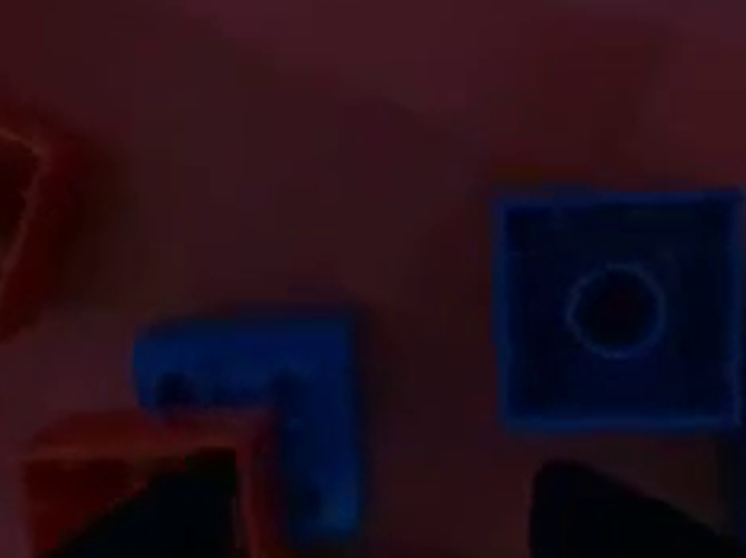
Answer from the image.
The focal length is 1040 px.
Can I get the width of the small blue brick @ (616,263)?
A: 6.8 cm
B: 3.2 cm
C: 0.7 cm
D: 1.5 cm
B
Can you tell how far the small blue brick @ (616,263) is from the camera?
A: 30.0 cm
B: 14.1 cm
C: 20.5 cm
B
